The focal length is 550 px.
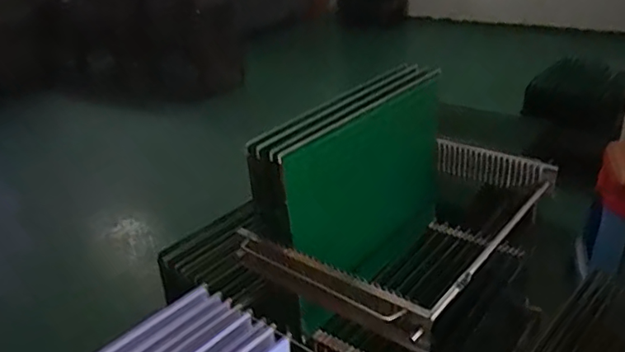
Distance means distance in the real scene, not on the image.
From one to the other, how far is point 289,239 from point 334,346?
8.62 inches

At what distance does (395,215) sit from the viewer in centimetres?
129.9

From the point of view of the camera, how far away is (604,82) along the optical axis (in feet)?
7.549

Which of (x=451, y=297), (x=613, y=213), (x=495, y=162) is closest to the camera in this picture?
(x=451, y=297)

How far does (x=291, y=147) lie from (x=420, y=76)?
424mm

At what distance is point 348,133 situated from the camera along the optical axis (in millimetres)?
1080

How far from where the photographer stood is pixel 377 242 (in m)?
1.245

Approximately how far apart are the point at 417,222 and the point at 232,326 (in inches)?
24.42

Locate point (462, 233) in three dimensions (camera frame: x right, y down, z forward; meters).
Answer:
(0.386, 0.148, 1.417)

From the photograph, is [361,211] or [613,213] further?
[613,213]

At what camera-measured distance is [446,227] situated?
4.646 ft

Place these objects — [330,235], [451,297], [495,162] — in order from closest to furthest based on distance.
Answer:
[451,297] < [330,235] < [495,162]

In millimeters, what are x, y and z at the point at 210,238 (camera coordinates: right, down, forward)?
(-240, 148, 1310)

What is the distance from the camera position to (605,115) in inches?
89.21

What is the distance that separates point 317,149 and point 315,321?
0.327 metres

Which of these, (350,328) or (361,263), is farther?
(361,263)

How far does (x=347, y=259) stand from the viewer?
1.207 meters

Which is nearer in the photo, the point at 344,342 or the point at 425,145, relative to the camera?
the point at 344,342

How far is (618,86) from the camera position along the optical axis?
89.90 inches

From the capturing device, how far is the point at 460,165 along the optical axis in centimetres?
137.2

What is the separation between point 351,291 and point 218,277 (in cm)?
44.5

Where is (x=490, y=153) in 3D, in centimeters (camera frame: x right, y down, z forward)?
(42.6, -5.3, 132.4)

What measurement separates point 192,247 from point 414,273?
517mm
